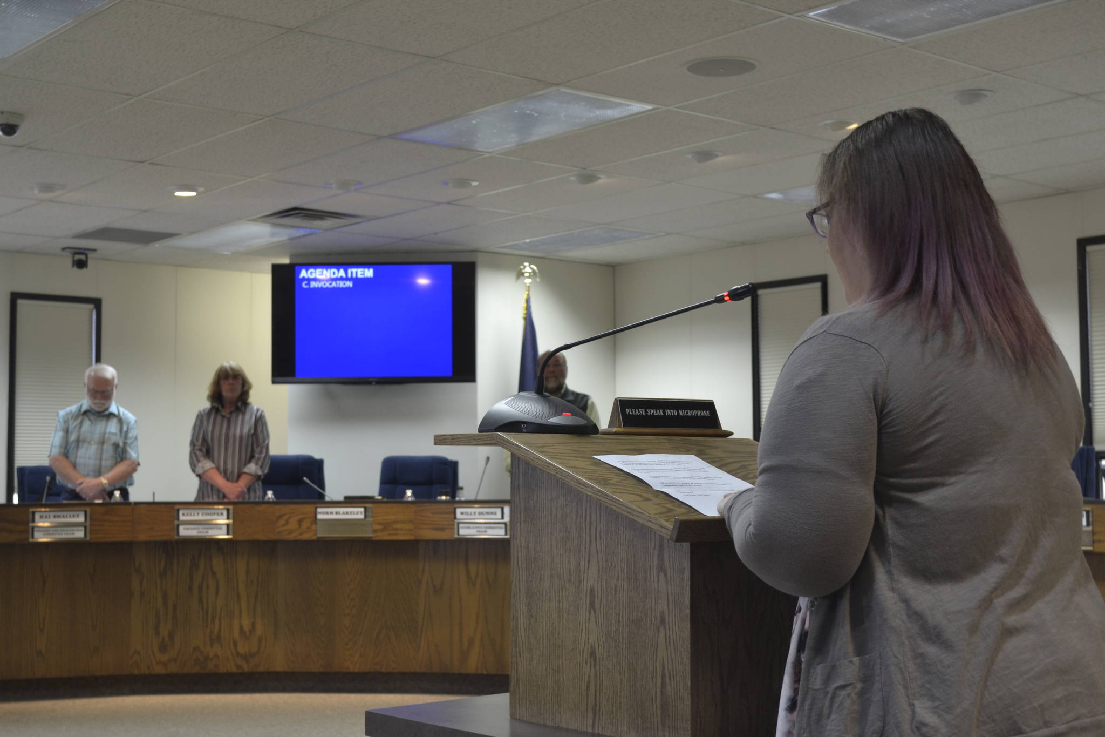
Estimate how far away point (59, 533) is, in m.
5.188
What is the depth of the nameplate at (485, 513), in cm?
519.9
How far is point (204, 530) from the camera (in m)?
5.281
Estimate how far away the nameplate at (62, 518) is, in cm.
520.7
